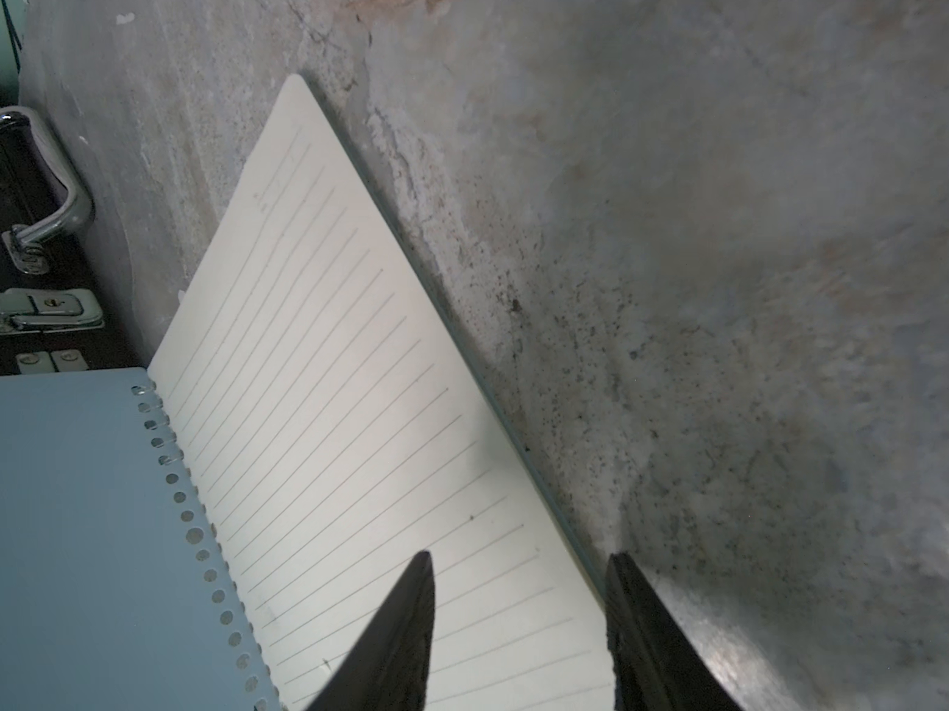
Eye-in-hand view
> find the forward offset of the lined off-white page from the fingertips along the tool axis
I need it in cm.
5.3 centimetres.
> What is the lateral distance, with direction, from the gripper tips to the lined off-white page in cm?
Left 5.9 centimetres.
